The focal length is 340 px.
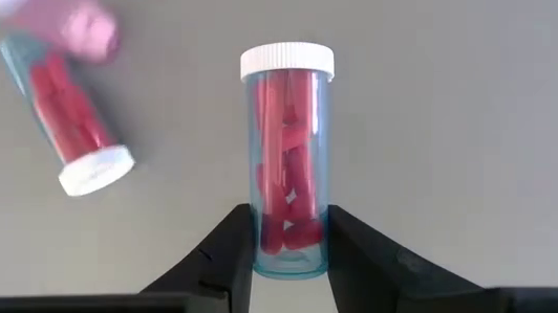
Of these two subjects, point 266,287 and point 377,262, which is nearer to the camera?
point 377,262

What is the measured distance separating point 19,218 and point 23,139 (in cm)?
3.4

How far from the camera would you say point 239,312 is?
0.07m

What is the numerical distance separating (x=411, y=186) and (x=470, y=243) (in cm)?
3.3

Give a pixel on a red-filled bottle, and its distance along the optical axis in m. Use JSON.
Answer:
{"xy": [286, 158], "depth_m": 0.091}

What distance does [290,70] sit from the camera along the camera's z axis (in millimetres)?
90

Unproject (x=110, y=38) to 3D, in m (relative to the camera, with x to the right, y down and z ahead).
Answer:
(-0.070, -0.049, 0.139)

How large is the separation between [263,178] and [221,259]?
0.096 ft

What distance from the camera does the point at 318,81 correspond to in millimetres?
93

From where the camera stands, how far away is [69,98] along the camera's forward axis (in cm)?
13.1

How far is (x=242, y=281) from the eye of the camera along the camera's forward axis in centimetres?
7.7

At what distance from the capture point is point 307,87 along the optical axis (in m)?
0.09

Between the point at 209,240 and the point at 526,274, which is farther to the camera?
the point at 526,274

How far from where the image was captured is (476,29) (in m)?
0.14

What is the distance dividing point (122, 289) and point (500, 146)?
16.5 centimetres

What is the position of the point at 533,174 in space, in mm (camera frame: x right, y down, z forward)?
(101, 7, 139)

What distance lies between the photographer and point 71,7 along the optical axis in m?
0.12

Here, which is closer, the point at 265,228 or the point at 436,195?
the point at 265,228
